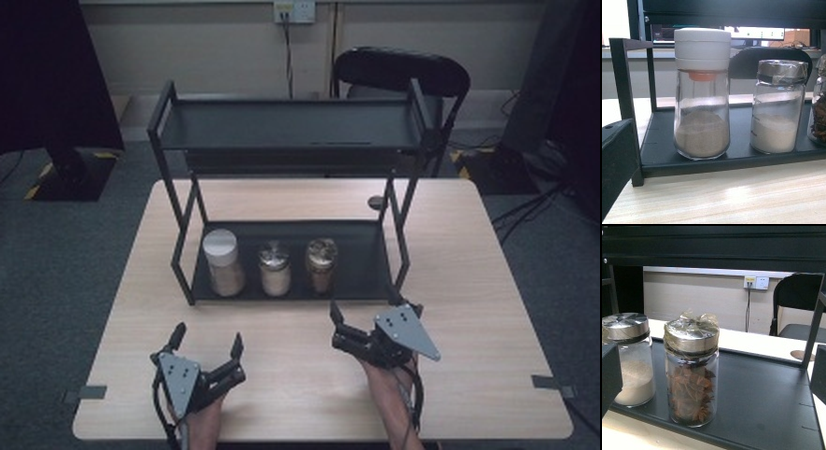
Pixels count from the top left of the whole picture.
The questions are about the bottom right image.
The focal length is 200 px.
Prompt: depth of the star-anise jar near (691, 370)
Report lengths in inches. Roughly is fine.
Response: 9in

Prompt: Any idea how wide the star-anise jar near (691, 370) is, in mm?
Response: 63mm

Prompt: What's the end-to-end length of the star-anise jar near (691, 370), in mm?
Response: 141mm

